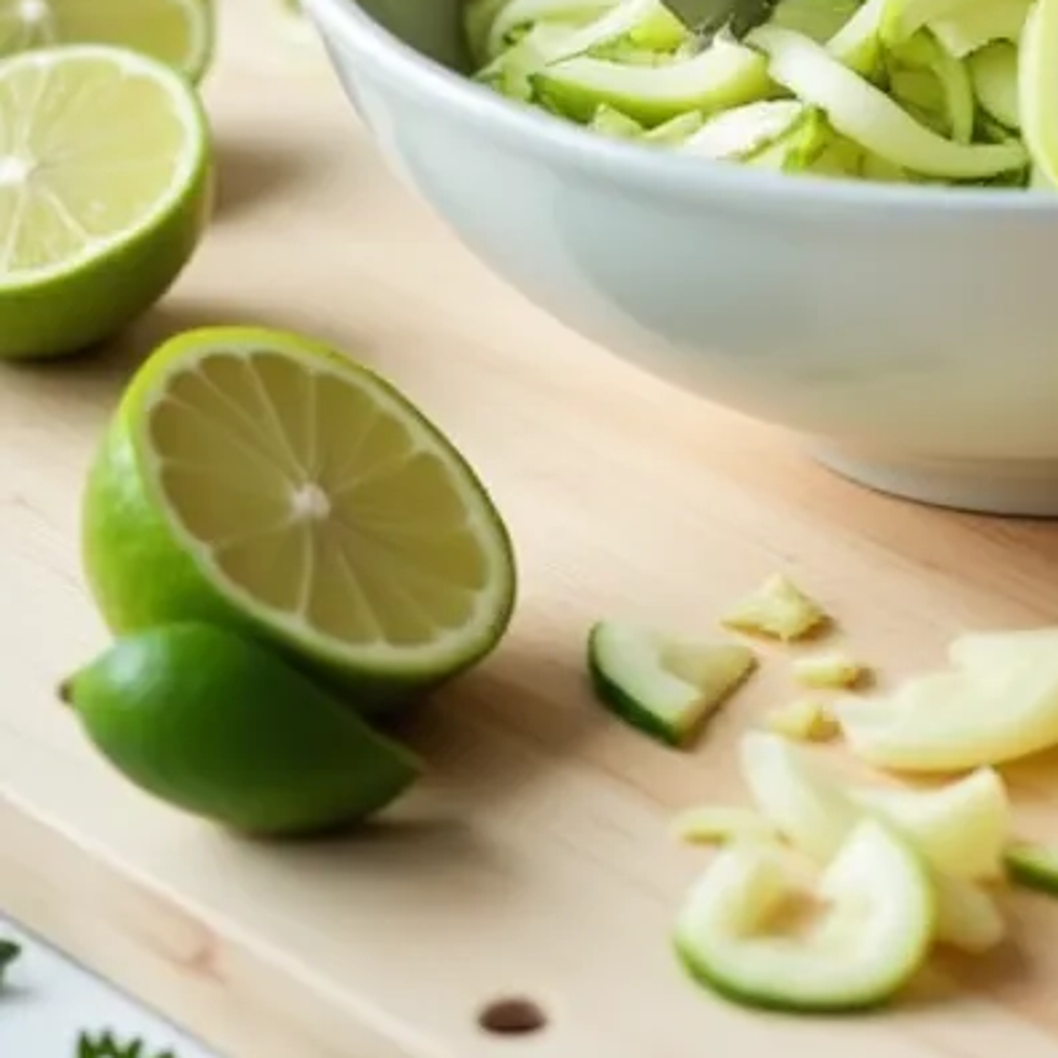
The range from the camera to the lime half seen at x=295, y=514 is 78.2cm.
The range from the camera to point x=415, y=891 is 75.2cm.
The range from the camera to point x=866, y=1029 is 72.8cm.
